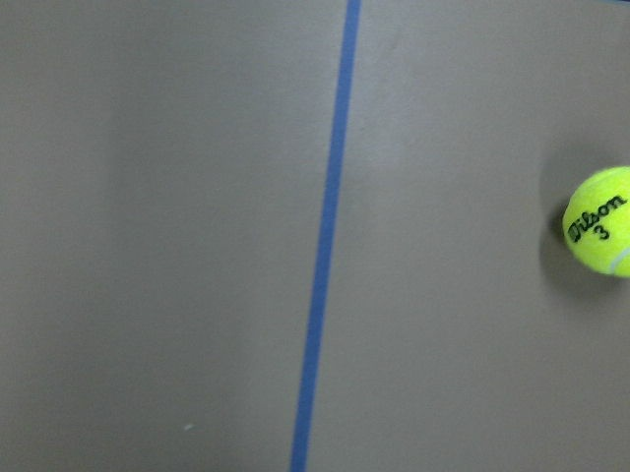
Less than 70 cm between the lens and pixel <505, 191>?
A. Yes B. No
A
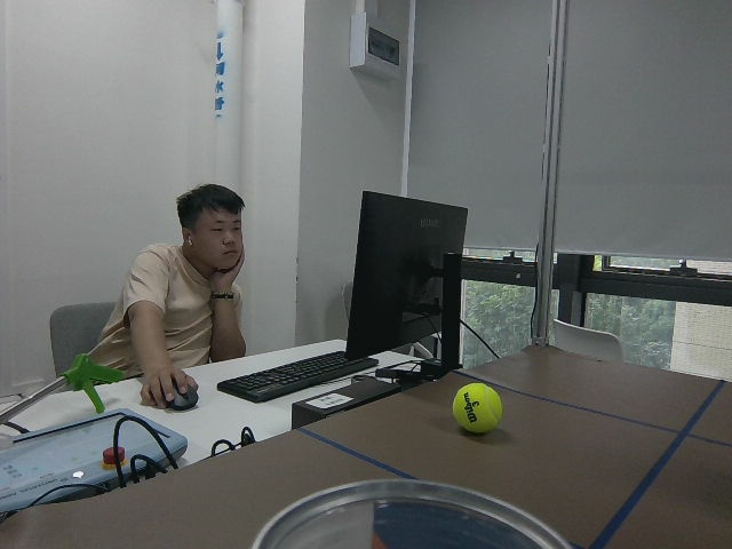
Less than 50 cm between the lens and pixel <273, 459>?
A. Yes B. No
B
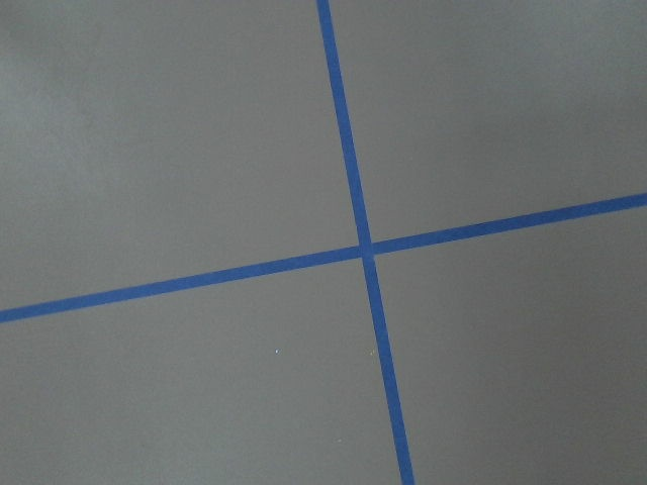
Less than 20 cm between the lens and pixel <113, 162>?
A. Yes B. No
B
